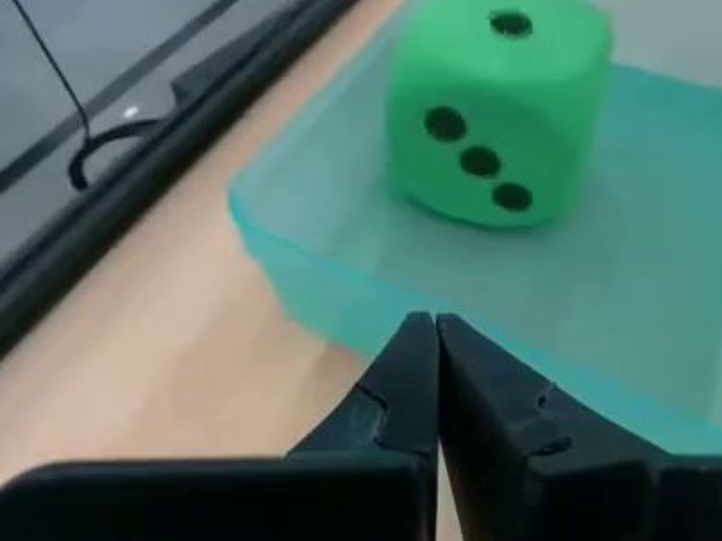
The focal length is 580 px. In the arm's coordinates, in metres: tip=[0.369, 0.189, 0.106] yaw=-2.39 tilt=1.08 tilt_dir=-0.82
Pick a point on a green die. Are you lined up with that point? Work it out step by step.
Green die: at (499, 99)
Spot straight below the gripper: (416, 507)
Offset right in the picture ≈ 0.032 m
Offset up in the picture ≈ 0.113 m
Picture right, in the arm's axes = (cos(yaw), sin(yaw)) = (cos(-2.39), sin(-2.39)) = (-0.731, -0.683)
Picture up, in the arm's axes = (-sin(yaw), cos(yaw)) = (0.683, -0.731)
Move = offset right × picture right + offset up × picture up = 0.032 × (-0.731, -0.683) + 0.113 × (0.683, -0.731) = (0.054, -0.104) m
Goal = tip + move = (0.369, 0.189) + (0.054, -0.104) = (0.423, 0.085) m
Length of the move = √(0.054² + (-0.104)²) = 0.117 m
Lined up (within 0.02 m)? 0.117 ≥ 0.02, so no
